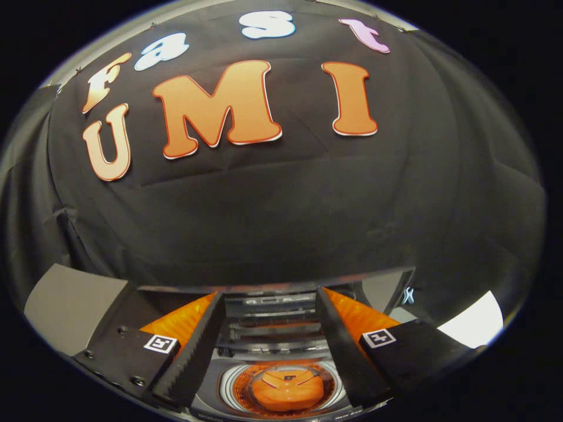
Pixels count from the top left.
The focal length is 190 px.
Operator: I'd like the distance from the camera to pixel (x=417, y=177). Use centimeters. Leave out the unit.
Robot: 62.4
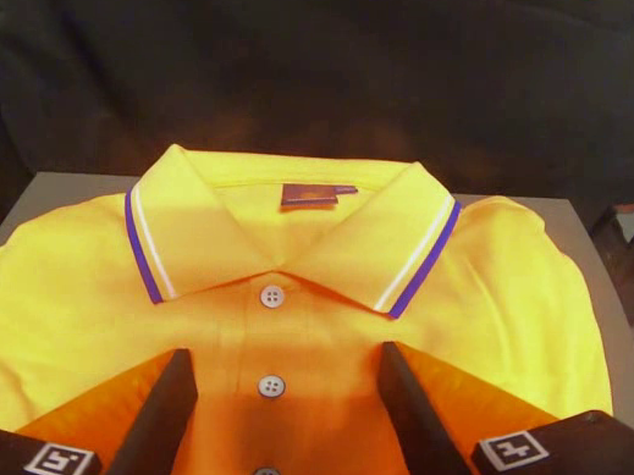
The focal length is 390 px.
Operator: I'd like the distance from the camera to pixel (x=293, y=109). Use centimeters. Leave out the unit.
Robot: 65.2
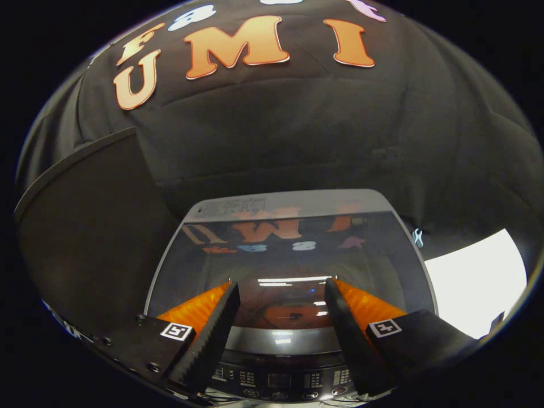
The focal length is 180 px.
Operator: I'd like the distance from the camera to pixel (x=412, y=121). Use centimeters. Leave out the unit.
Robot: 53.8
